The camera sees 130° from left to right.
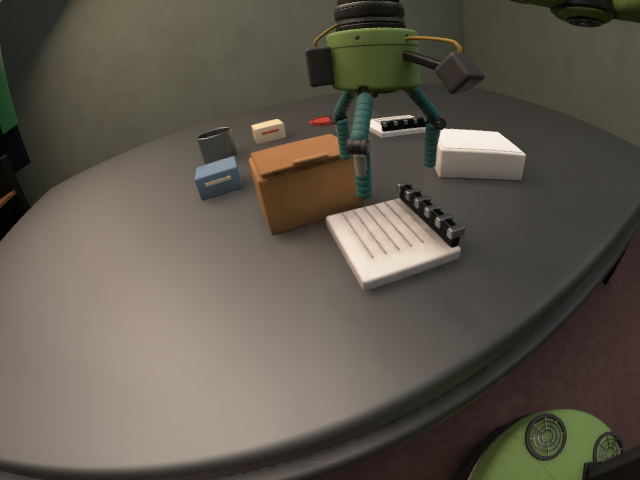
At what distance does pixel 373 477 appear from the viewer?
2.074 feet

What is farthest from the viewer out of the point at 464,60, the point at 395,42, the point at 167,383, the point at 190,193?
the point at 190,193

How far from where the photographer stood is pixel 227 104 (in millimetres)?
2046

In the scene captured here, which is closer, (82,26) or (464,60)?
(464,60)

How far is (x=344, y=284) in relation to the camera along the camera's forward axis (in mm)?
312

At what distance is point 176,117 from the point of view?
1944 millimetres

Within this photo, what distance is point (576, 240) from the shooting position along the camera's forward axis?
0.302 m

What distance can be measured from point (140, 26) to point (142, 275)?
89.72 inches

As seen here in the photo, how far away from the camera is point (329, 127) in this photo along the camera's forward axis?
854 millimetres

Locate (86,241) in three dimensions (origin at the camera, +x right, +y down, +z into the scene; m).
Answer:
(-0.534, 0.003, 0.490)

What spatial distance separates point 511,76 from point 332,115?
9.531ft

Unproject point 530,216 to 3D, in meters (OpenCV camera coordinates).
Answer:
(0.337, -0.038, 0.363)

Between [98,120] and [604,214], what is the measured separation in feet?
9.401

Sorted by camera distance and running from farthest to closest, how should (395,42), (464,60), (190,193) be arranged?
(190,193) → (395,42) → (464,60)

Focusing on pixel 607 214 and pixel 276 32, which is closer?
pixel 607 214

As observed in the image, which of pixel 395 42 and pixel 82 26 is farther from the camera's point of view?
pixel 82 26

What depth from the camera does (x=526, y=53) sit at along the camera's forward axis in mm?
1694

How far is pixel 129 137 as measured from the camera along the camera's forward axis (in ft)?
6.116

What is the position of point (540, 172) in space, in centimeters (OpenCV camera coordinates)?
(48.9, -15.0, 48.0)

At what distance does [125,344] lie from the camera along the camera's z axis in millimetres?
266

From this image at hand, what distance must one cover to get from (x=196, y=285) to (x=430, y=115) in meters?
0.339

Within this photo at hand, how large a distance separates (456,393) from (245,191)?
0.491 metres

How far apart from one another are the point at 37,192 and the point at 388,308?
3.107 meters
